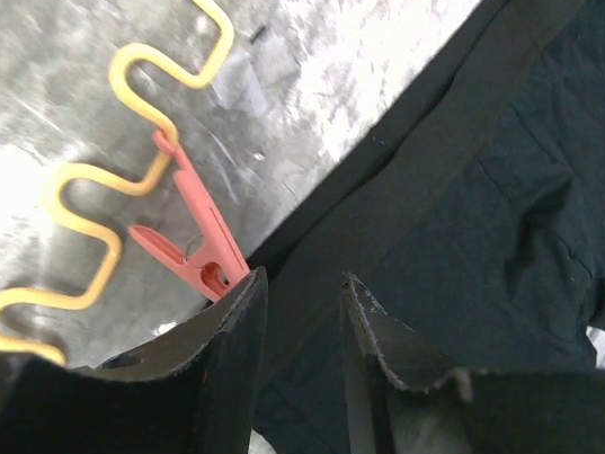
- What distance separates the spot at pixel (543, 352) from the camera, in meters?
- 0.280 m
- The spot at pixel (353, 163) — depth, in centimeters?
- 21.5 cm
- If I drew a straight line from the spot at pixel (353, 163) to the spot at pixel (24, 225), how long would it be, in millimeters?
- 139 mm
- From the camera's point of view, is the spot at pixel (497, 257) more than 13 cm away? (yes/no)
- yes
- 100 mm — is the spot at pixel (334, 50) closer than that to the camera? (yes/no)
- no
